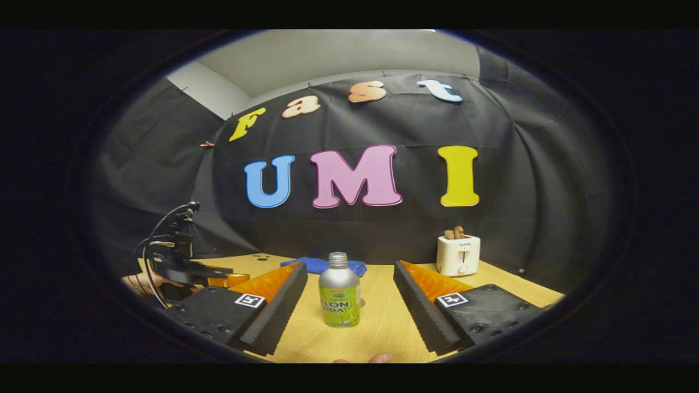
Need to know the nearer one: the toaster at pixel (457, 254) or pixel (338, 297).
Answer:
pixel (338, 297)
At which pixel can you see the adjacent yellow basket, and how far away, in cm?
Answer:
The camera can't see the adjacent yellow basket from here.
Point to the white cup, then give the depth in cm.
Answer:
I can't tell, because I don't see any white cup.
